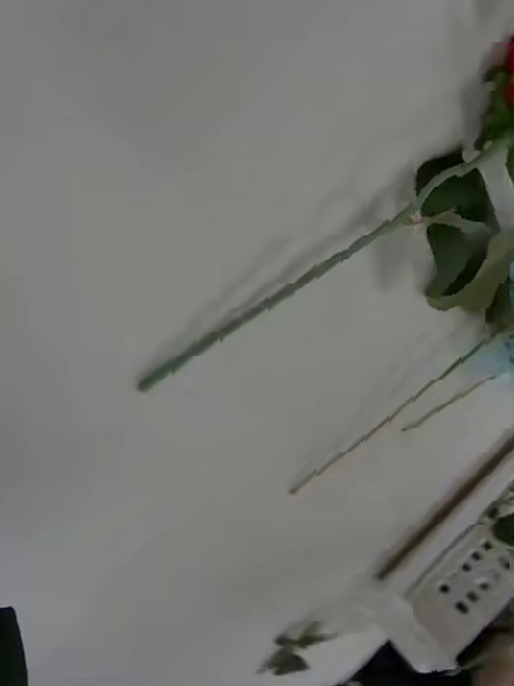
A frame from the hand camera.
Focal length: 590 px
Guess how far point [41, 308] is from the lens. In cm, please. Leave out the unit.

25.0

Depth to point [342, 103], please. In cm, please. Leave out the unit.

27.6

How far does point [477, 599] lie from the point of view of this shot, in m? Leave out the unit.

0.950

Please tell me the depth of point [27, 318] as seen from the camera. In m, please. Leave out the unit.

0.249

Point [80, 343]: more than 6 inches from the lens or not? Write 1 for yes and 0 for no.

1

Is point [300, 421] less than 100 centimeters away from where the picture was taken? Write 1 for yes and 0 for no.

1

